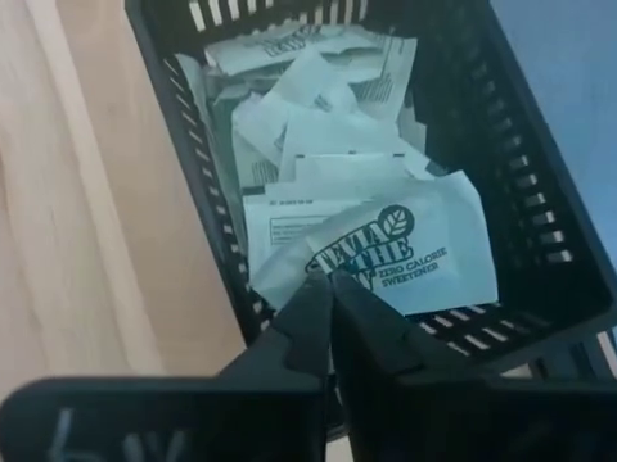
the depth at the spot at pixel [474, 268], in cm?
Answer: Maybe 12 cm.
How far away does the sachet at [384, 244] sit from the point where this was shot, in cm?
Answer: Close to 12 cm.
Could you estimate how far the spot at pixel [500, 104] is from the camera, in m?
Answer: Looks like 0.15 m.
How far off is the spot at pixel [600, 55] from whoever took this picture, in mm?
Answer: Somewhere near 775 mm.
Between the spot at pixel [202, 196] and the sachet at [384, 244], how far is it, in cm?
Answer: About 6 cm, straight-line.
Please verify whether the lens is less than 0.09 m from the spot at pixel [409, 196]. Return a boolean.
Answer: False
